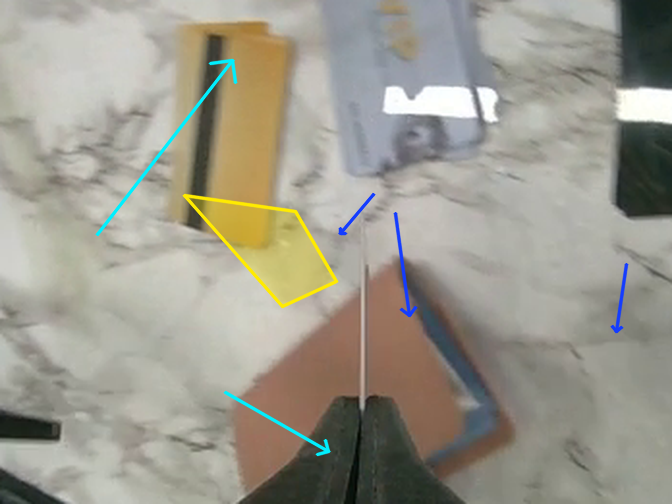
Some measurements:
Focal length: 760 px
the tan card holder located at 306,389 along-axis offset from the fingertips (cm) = 8.6
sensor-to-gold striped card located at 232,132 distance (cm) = 32.8
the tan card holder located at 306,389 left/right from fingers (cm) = left by 2.8
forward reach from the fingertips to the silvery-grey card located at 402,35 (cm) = 17.6
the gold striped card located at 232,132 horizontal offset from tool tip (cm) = left by 6.4
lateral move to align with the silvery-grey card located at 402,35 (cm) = right by 0.9
